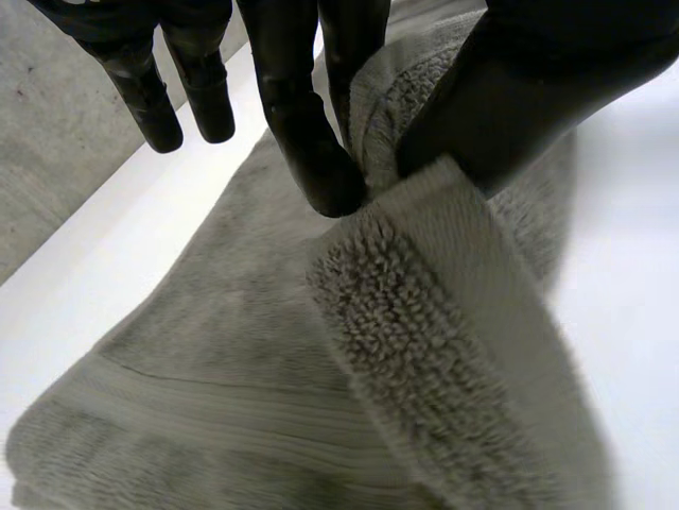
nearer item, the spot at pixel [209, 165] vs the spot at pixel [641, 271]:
The spot at pixel [641, 271].
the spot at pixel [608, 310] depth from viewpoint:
0.205 m.
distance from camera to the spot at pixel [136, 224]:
0.471 m.
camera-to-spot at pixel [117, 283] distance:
0.395 m.
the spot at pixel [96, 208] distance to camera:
0.582 m.
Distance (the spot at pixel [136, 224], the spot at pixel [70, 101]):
0.296 m.
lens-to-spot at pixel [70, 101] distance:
0.614 m.
